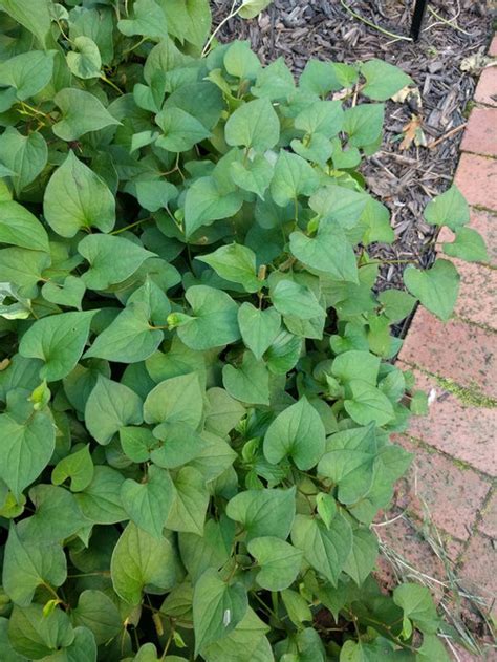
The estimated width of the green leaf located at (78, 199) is 6.5 centimetres.
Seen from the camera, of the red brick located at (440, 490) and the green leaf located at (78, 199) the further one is the red brick.
